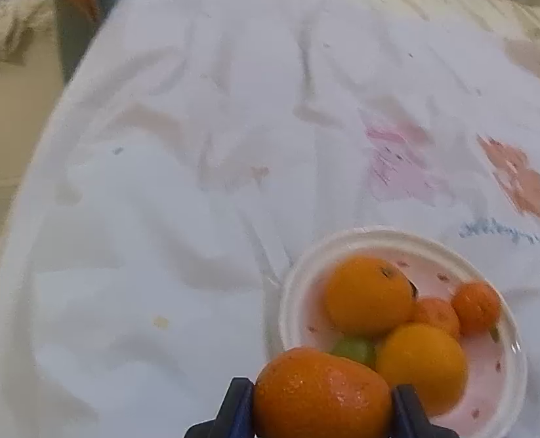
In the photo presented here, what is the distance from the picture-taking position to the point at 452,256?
32.5 cm

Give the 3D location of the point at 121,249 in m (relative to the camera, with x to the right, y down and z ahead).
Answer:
(-0.109, 0.019, 0.283)

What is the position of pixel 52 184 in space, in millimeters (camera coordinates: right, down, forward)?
(-199, -39, 333)

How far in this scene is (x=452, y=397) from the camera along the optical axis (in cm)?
21.3

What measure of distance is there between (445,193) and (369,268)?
7.58 inches

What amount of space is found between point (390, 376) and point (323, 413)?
0.15 meters

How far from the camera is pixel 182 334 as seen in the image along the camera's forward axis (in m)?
0.25

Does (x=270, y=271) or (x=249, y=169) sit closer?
(x=270, y=271)

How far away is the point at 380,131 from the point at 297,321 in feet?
0.92

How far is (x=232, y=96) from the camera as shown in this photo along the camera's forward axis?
0.45m

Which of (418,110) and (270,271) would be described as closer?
(270,271)

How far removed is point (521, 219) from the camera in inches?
15.31

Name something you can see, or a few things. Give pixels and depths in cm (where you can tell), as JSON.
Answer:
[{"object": "green fruit", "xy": [355, 349]}, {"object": "mandarin", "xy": [322, 418], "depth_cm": 9.0}]

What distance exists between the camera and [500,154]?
1.513 ft

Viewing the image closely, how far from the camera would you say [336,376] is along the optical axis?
9.7 centimetres

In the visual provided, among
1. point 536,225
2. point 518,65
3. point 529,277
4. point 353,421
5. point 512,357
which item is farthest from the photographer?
point 518,65

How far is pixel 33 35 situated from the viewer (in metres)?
0.59

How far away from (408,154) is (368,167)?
0.229 feet
